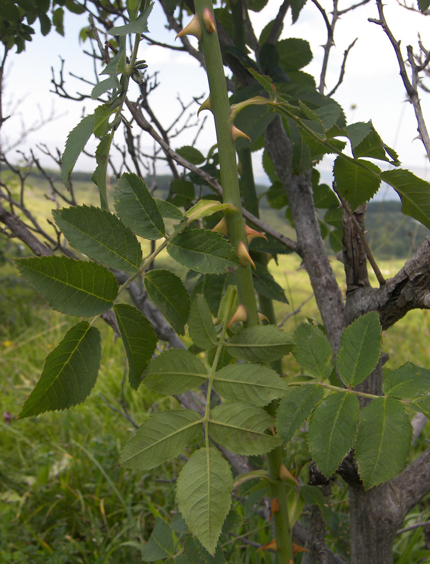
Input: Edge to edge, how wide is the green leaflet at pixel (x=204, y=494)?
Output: In reality, the green leaflet at pixel (x=204, y=494) is 1.8 cm wide.
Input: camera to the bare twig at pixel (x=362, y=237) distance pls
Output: The bare twig at pixel (x=362, y=237) appears at a camera distance of 31.3 cm.
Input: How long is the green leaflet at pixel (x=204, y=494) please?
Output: Taking its longest dimension, the green leaflet at pixel (x=204, y=494) measures about 3.4 cm.
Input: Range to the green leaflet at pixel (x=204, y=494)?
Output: The green leaflet at pixel (x=204, y=494) is at a depth of 22.8 cm.
